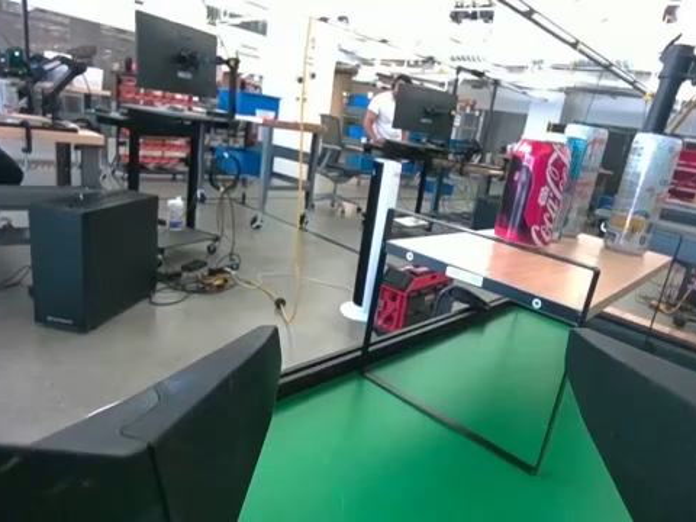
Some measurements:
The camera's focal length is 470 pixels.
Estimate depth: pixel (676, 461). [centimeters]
7 centimeters
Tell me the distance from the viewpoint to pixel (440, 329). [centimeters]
61 centimeters
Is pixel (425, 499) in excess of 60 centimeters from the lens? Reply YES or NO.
NO
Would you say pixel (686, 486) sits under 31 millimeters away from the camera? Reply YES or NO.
NO
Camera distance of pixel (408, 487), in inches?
14 inches
